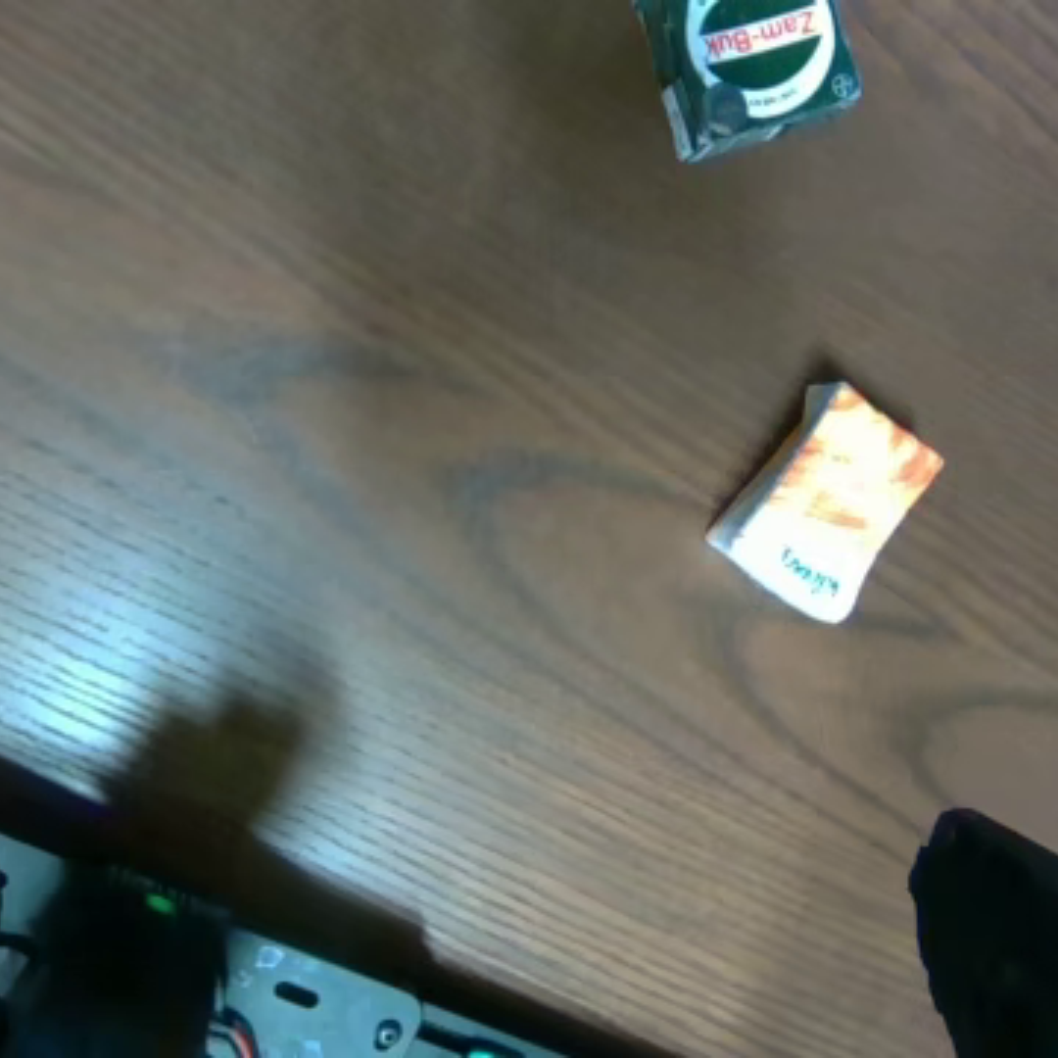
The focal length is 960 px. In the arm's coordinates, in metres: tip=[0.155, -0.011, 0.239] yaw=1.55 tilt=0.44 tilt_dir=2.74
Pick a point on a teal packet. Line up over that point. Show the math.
Teal packet: at (756, 74)
Going straight down, the gripper lands at: (322, 586)
Offset right in the image ≈ 0.144 m
Offset up in the image ≈ 0.178 m
Image right, in the arm's axes = (cos(yaw), sin(yaw)) = (cos(1.55), sin(1.55)) = (0.021, 1.000)
Image up, in the arm's axes = (-sin(yaw), cos(yaw)) = (-1.000, 0.021)
Move = offset right · image right + offset up · image up = 0.144 · (0.021, 1.000) + 0.178 · (-1.000, 0.021) = (-0.175, 0.148) m
Target = tip + move = (0.155, -0.011) + (-0.175, 0.148) = (-0.020, 0.137) m
Distance to move = √((-0.175)² + 0.148²) = 0.229 m
Lined up already (within 0.02 m)? 0.229 ≥ 0.02, so no
